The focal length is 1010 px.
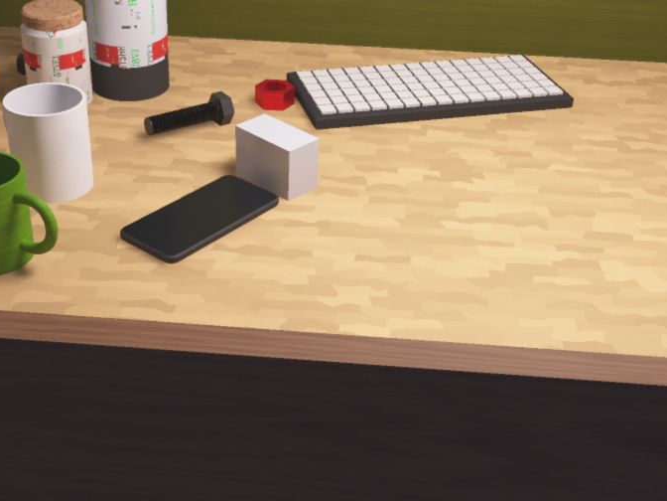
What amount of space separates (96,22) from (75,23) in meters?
0.040

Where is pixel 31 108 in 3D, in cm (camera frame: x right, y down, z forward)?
(-28.5, -13.3, 94.7)

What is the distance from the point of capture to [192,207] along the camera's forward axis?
36.21 inches

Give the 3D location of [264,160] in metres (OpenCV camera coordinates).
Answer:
(-0.065, -0.085, 0.955)

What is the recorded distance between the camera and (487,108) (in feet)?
3.701

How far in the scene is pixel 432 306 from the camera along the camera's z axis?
2.694 feet

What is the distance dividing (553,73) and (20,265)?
2.313 feet

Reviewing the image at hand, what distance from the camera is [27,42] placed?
3.429ft

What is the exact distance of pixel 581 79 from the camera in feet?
4.045

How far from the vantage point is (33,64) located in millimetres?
1055

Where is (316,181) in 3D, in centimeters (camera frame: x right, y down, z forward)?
(-1.7, -6.6, 97.3)

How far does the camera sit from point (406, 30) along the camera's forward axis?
144.3cm

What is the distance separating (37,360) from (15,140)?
0.500 meters

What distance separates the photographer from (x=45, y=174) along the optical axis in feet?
2.996

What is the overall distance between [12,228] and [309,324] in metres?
0.255

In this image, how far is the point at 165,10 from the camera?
1.109 m

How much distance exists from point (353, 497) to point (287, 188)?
495 millimetres
